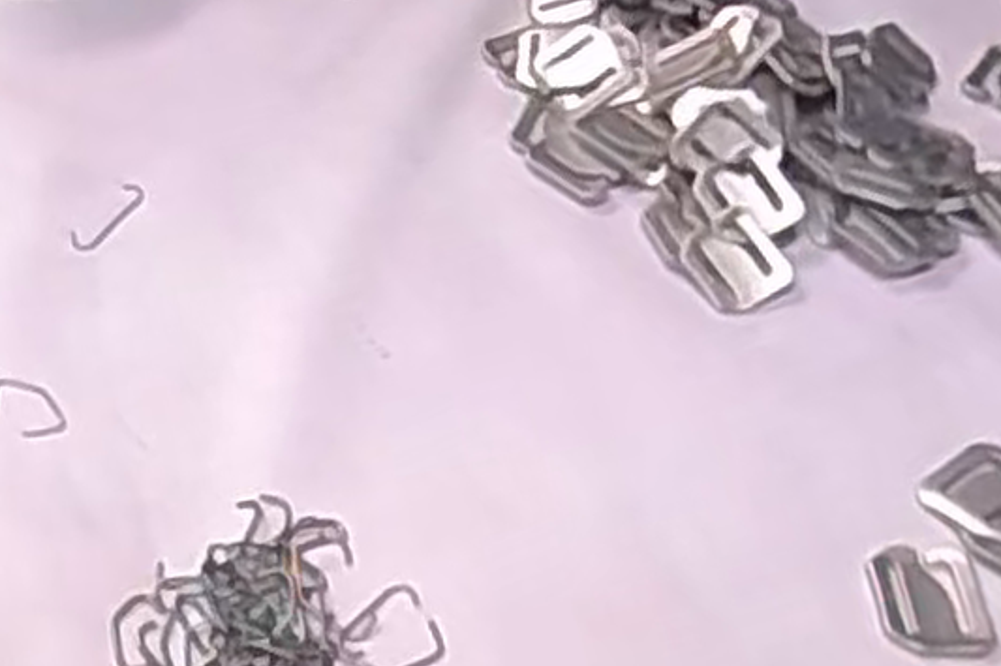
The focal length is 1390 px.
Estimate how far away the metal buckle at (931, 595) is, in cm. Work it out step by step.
Endpoints: (873, 601), (986, 601)
Actual size: about 3.8 cm
Apparent size = 986 - 873 = 113 px
Distance = focal length * actual size / apparent size = 1390 * 3.8 / 113 = 46.7 cm
